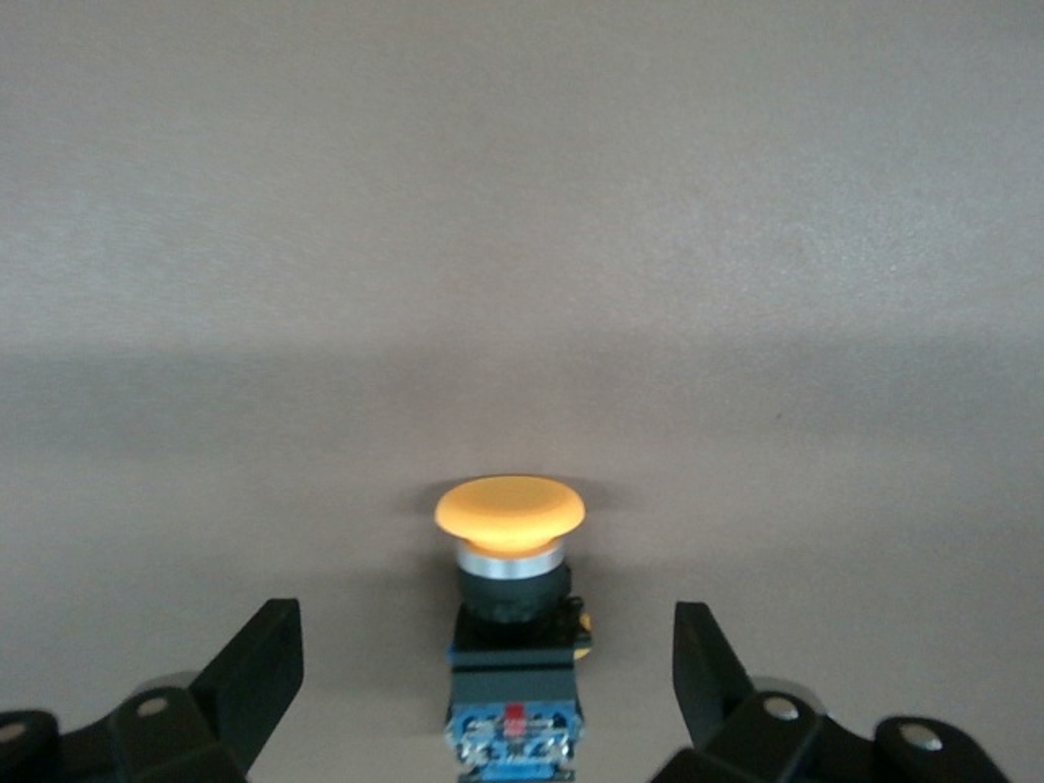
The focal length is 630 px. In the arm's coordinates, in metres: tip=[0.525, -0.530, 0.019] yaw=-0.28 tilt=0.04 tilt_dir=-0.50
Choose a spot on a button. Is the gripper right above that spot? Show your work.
Button: at (509, 607)
Where the gripper would land: (487, 637)
Gap right in the picture ≈ 0.006 m
Gap up in the picture ≈ 0.008 m
Picture right, in the arm's axes = (cos(yaw), sin(yaw)) = (cos(-0.28), sin(-0.28)) = (0.961, -0.276)
Picture up, in the arm's axes = (-sin(yaw), cos(yaw)) = (0.276, 0.961)
Move = gap right × picture right + gap up × picture up = 0.006 × (0.961, -0.276) + 0.008 × (0.276, 0.961) = (0.008, 0.006) m
New position = tip + move = (0.525, -0.530) + (0.008, 0.006) = (0.533, -0.524) m
Length of the move = √(0.008² + 0.006²) = 0.010 m
Lined up (within 0.02 m)? 0.010 < 0.02, so yes
